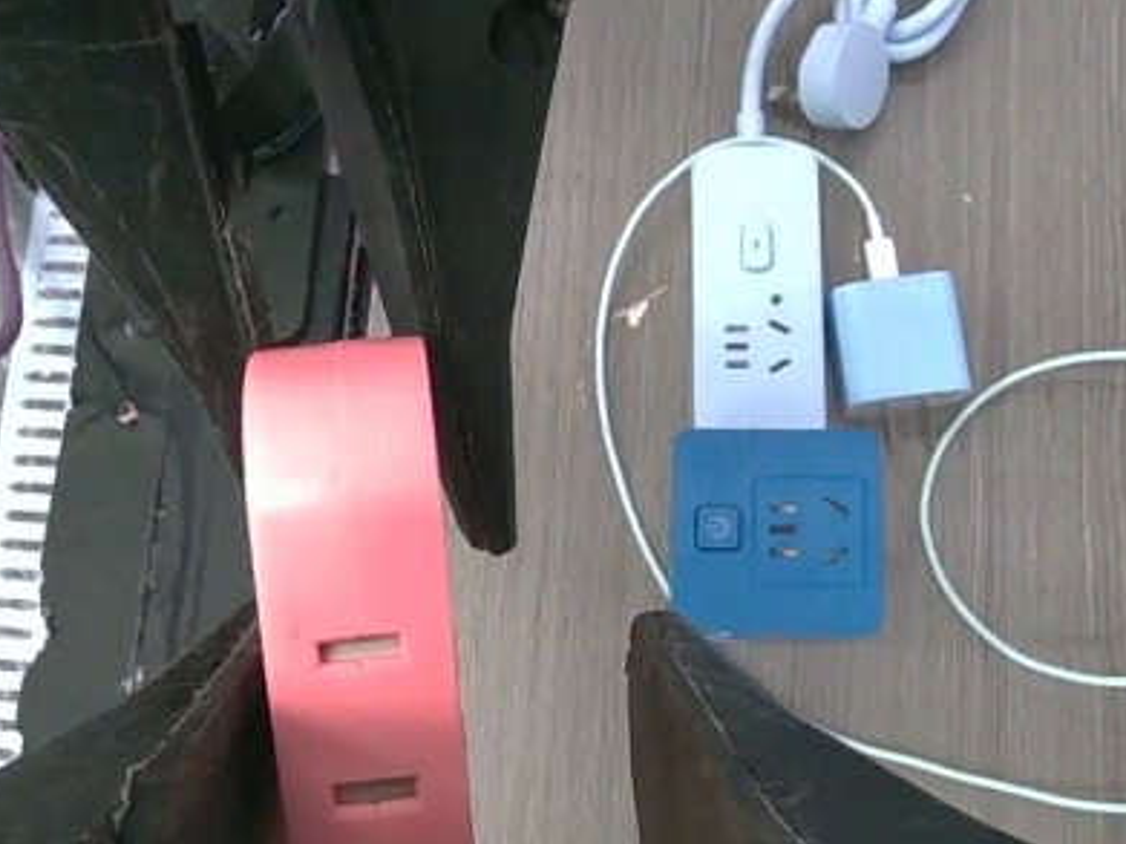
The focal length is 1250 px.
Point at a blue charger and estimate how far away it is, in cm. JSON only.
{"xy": [776, 491], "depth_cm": 35.8}
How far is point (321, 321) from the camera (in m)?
0.472
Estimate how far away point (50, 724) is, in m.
0.457
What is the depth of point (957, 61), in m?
0.463
